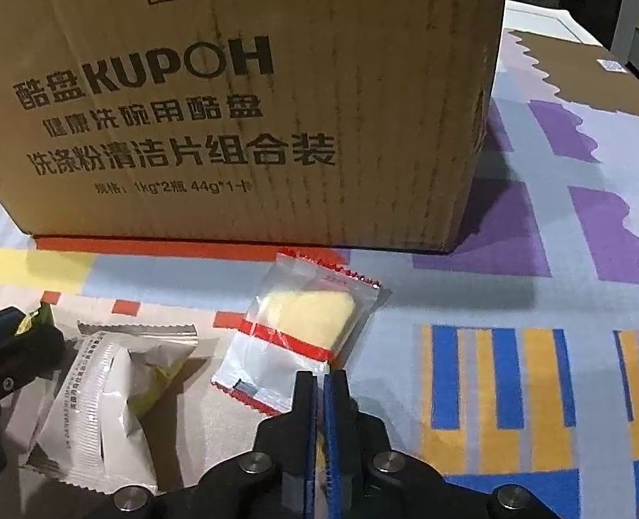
What is the distance between the spot at pixel (142,283) and the spot at pixel (85,477), measured point to point, in m? Reply in plain English.
Answer:
Best guess: 0.093 m.
Is the spot at pixel (479,85) farther from the camera than the spot at pixel (505,163), or is it the other way around? Reply in plain English.
Answer:
Looks like the spot at pixel (505,163).
I want to know how far the spot at pixel (31,459) is from the camera. I need it in m. Reply in plain English.
Answer:
About 0.096 m from the camera.
Are the camera and the spot at pixel (142,283) separated by more than 0.2 m? (yes/no)
Answer:
No.
From where the camera sits, does the spot at pixel (391,395) lie nearer than the spot at pixel (151,216)? (yes/no)
Answer:
Yes.
Give the depth of the spot at pixel (85,477) relative to the camera. I need it in m. Reply in plain English.
Answer:
It's about 0.095 m away.
Find the real distance, not the image one, between the spot at pixel (505,163) and the spot at pixel (151,216). I need it in m. Reply in plain English.
Answer:
Roughly 0.181 m in a straight line.
